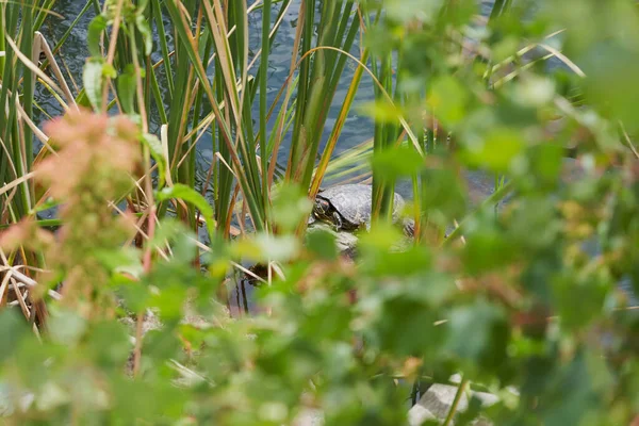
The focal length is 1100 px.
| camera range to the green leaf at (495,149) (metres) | 1.006 |
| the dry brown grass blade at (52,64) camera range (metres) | 2.106 |
